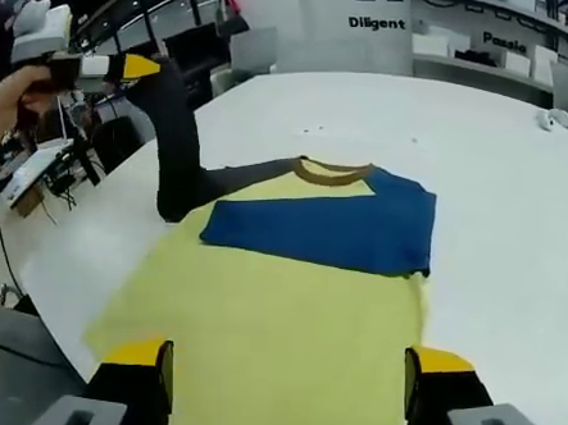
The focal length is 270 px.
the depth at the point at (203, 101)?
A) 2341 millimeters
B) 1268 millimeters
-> A) 2341 millimeters
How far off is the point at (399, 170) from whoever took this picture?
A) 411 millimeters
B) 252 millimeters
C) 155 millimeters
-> A) 411 millimeters
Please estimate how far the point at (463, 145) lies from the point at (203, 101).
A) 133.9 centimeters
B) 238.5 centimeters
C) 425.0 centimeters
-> B) 238.5 centimeters
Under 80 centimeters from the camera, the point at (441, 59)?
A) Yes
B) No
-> B) No
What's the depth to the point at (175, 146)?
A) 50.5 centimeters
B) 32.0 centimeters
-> B) 32.0 centimeters
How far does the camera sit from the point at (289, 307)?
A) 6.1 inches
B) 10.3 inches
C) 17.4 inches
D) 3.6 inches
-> B) 10.3 inches
